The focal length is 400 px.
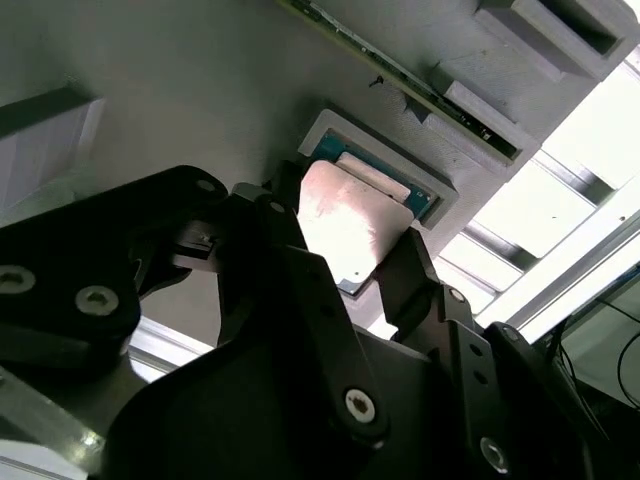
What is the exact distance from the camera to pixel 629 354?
114.2cm

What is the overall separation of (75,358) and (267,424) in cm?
3.2

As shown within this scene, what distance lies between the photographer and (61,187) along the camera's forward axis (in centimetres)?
15.9

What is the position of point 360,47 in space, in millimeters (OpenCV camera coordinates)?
(12, -55, 115)

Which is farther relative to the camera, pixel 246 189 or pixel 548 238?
pixel 548 238

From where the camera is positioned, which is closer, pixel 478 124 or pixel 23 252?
pixel 23 252

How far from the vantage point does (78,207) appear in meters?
0.082

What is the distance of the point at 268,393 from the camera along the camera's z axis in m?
0.068

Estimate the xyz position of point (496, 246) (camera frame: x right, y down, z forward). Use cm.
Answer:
(7.8, 0.4, 17.4)

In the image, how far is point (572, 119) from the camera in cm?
14.3

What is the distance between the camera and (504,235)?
0.557 feet

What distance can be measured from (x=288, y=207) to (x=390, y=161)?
0.137ft

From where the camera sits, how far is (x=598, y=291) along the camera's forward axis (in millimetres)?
182

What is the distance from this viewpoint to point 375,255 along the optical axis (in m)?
0.156

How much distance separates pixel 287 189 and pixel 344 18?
0.185 feet

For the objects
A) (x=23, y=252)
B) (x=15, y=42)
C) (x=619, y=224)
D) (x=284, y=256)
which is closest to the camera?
(x=23, y=252)

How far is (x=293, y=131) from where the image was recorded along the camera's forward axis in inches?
5.67

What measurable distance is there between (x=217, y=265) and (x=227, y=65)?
2.75 inches

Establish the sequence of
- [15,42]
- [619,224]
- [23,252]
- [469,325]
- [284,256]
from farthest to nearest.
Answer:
[619,224], [15,42], [469,325], [284,256], [23,252]

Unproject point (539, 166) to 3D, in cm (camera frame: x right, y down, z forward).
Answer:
(8.6, -2.7, 15.3)

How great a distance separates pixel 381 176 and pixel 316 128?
0.095 ft

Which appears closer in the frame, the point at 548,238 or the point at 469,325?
the point at 469,325

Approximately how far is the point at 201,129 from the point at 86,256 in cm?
8.4
